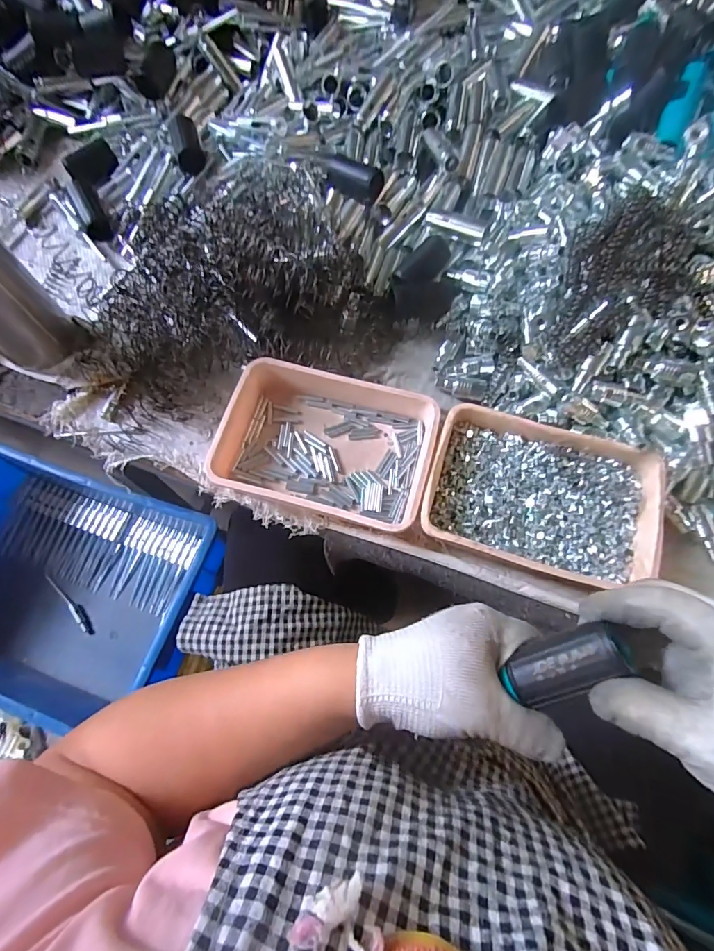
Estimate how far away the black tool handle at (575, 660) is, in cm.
25.7
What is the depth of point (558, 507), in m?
0.406
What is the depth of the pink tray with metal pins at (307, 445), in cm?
44.7
